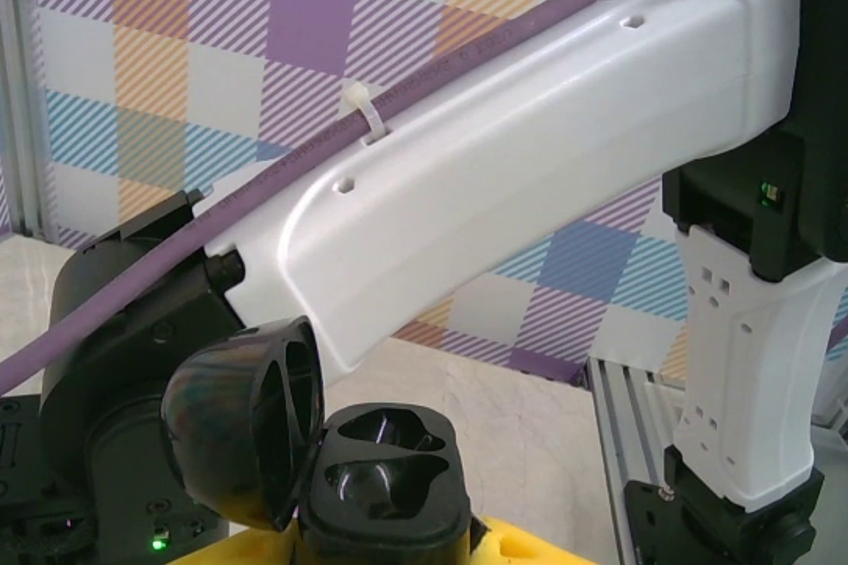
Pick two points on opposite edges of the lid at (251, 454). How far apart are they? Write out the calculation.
Physical size ~ 2.4 cm
Endpoints: (232, 337), (264, 528)
Apparent size = sqrt((264 - 232)**2 + (528 - 337)**2) = 194 px
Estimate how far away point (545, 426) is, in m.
0.618
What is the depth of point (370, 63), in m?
0.640
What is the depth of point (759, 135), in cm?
21.2
